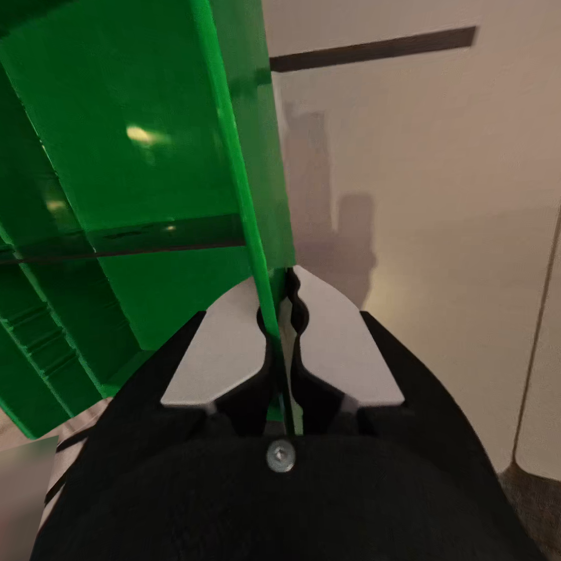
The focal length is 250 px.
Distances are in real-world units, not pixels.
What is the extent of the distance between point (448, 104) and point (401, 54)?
0.097m

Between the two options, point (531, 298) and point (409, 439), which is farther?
point (531, 298)

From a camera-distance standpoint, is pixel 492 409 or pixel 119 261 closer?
pixel 119 261

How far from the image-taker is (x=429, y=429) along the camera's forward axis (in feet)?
0.187

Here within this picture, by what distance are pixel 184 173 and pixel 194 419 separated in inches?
6.20

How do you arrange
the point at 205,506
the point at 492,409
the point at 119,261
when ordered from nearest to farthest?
the point at 205,506 < the point at 119,261 < the point at 492,409

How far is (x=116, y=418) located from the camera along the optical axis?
61mm

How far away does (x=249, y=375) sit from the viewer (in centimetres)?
7.0

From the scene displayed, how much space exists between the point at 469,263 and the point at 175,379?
396 mm

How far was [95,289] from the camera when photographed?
0.723 ft

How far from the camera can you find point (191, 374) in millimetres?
71

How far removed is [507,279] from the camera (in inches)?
12.72

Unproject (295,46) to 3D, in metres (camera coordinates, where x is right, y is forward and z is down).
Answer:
(0.023, 0.382, -0.354)

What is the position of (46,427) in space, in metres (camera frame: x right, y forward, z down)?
(-0.180, 0.191, 0.114)

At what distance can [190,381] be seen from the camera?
70 millimetres

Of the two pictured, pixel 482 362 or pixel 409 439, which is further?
pixel 482 362

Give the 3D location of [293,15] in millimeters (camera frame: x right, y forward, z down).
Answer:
(20, 379, -398)

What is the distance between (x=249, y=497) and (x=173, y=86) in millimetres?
198

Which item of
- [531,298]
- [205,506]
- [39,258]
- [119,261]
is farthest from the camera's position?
[531,298]

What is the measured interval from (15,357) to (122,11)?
23.3 centimetres

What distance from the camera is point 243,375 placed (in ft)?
0.231

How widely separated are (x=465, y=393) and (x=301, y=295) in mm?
386

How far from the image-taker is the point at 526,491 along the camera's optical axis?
918 mm
